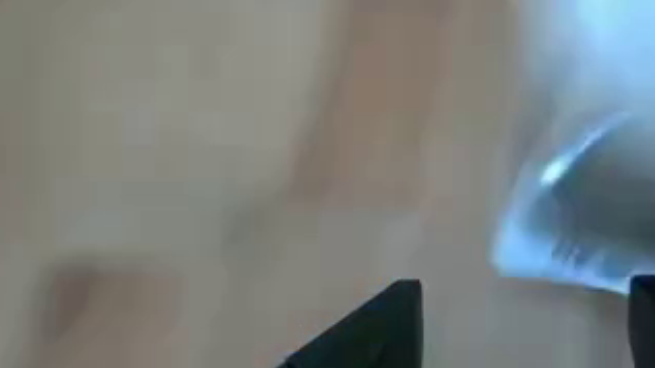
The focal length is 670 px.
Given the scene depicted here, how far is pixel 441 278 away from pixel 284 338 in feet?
0.13

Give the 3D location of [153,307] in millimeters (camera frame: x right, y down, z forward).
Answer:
(-39, 28, 164)

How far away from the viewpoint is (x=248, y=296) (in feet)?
0.53

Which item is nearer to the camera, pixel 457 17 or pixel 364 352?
pixel 364 352

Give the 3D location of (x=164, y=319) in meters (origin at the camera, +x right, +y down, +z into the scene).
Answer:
(-0.036, 0.031, 0.162)

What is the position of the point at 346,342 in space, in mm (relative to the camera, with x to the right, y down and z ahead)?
(2, 19, 80)

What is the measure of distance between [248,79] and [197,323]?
0.215 ft

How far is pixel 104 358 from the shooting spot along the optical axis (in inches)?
6.31

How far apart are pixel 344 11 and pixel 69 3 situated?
0.253ft

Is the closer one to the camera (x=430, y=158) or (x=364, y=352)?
(x=364, y=352)

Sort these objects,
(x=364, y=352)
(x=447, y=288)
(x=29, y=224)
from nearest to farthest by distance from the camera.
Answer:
(x=364, y=352), (x=447, y=288), (x=29, y=224)

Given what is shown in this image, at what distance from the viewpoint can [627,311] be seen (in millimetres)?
146

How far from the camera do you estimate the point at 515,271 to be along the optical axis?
151 millimetres

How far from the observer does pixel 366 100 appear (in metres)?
0.18

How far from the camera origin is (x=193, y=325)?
0.526 ft

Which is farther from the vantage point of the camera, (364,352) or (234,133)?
(234,133)

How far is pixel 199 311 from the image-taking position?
0.16 metres

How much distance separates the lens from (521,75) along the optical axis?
0.575 feet

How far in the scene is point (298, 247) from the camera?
165 mm

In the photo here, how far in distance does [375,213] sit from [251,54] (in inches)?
2.29

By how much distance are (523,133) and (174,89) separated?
0.09m

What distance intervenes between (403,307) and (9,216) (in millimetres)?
123

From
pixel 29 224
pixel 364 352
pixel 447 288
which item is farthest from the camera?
pixel 29 224
